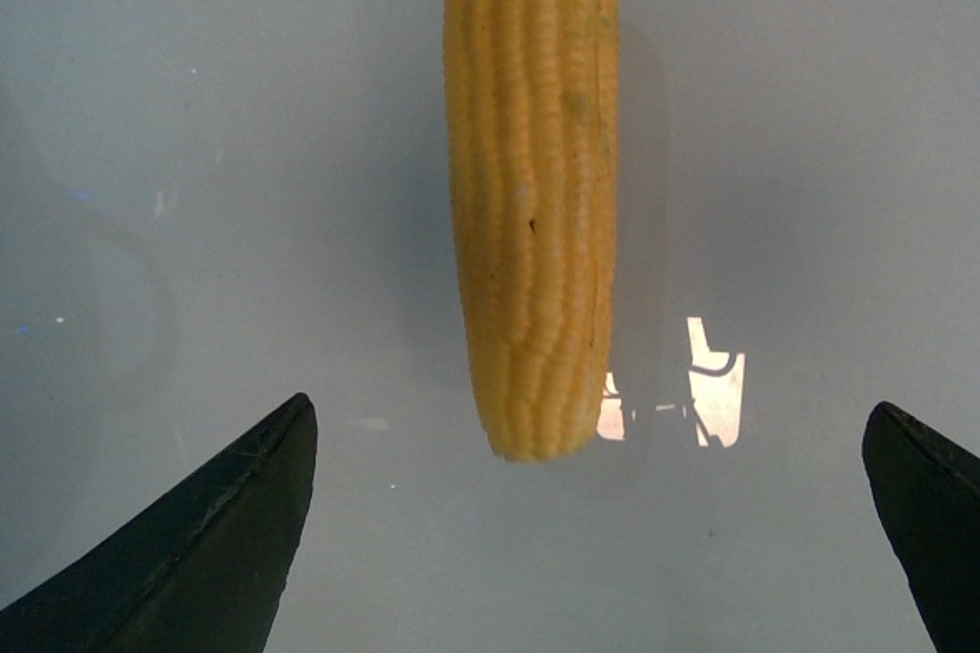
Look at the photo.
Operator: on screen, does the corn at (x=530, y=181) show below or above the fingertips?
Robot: above
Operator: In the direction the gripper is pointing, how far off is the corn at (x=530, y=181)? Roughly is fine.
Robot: 9 centimeters
